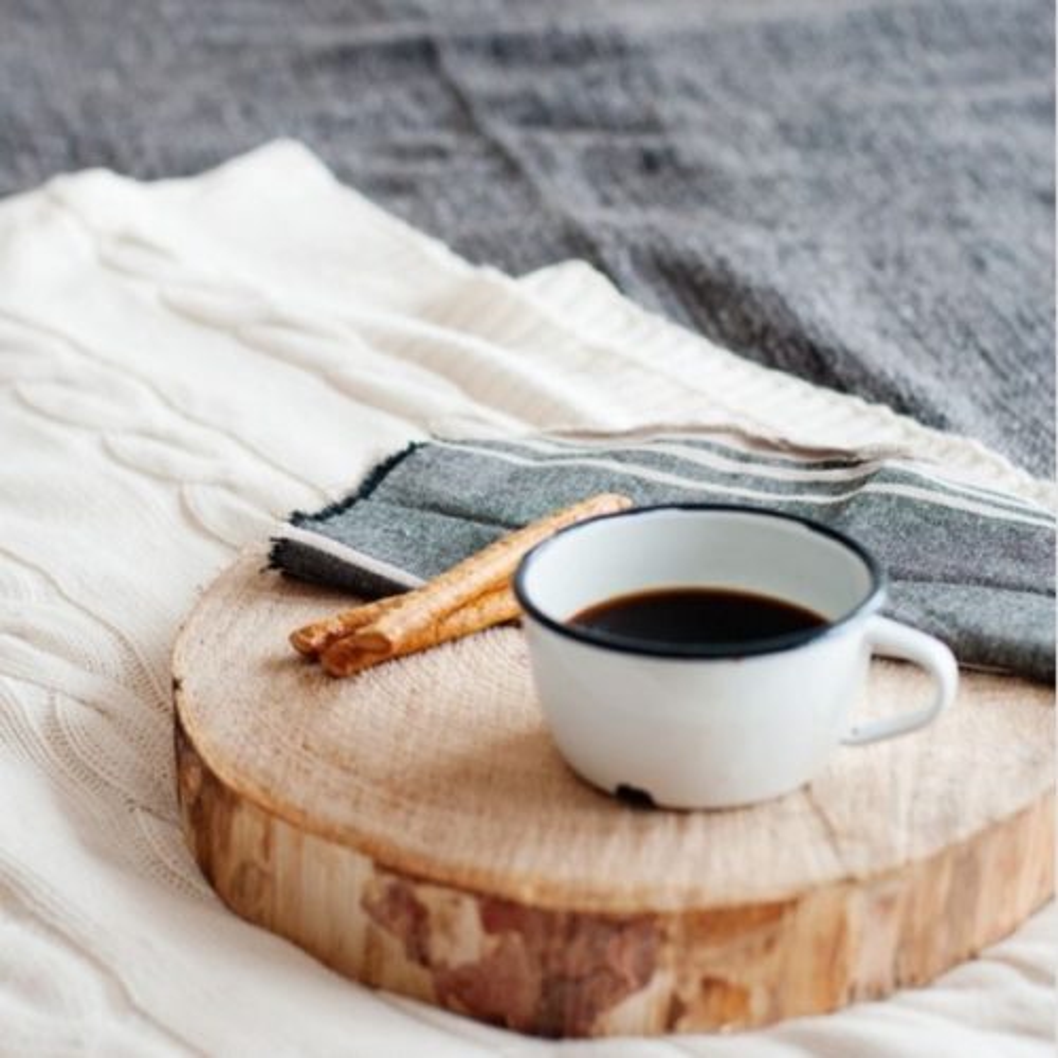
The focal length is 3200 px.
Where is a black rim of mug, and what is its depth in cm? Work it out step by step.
Pixel: (707, 648)
Edge pixels: (517, 597), (885, 589)
Size in pixels = √((885 − 517)² + (597 − 589)²) = 368 px
Actual size ≈ 8.8 cm
Distance = focal length × actual size ÷ size in pixels = 3200 × 8.8 ÷ 368 = 76.5 cm
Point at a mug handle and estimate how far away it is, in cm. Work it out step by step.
Pixel: (921, 657)
Edge pixels: (891, 737), (921, 633)
Size in pixels = √((921 − 891)² + (737 − 633)²) = 108 px
Actual size ≈ 2.6 cm
Distance = focal length × actual size ÷ size in pixels = 3200 × 2.6 ÷ 108 = 77.0 cm
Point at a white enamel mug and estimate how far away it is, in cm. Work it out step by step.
Pixel: (714, 684)
Edge pixels: (527, 637), (955, 671)
Size in pixels = √((955 − 527)² + (671 − 637)²) = 429 px
Actual size ≈ 10.3 cm
Distance = focal length × actual size ÷ size in pixels = 3200 × 10.3 ÷ 429 = 76.8 cm
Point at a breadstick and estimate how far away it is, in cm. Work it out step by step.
Pixel: (470, 580)
Edge pixels: (365, 648), (625, 496)
Size in pixels = √((625 − 365)² + (648 − 496)²) = 301 px
Actual size ≈ 8.0 cm
Distance = focal length × actual size ÷ size in pixels = 3200 × 8.0 ÷ 301 = 85.0 cm
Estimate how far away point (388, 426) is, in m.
1.090
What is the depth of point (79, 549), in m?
0.990
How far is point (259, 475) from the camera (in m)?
1.044
